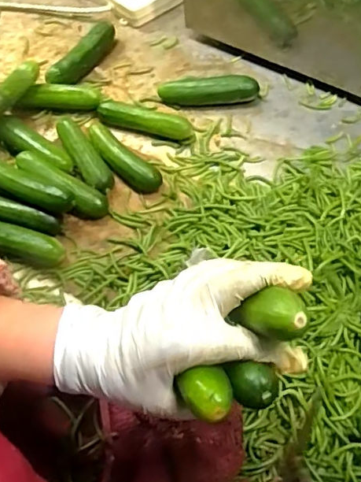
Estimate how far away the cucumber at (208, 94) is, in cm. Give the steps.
Edges: (157, 96), (259, 88)
Real size ≈ 14.0 cm
Size in the image = √((259 - 157)² + (96 - 88)²) = 102 px
Focal length ≈ 480 px
Distance from the camera = focal length · real size / size in the image = 480 · 14.0 / 102 = 65.9 cm
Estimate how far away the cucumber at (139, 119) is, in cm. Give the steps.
Edges: (96, 110), (194, 132)
Real size ≈ 13.0 cm
Size in the image = √((194 - 96)² + (132 - 110)²) = 100 px
Distance from the camera = focal length · real size / size in the image = 480 · 13.0 / 100 = 62.4 cm
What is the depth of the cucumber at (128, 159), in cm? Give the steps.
Edges: (87, 128), (160, 187)
Real size ≈ 11.6 cm
Size in the image = √((160 - 87)² + (187 - 128)²) = 94 px
Distance from the camera = focal length · real size / size in the image = 480 · 11.6 / 94 = 59.2 cm
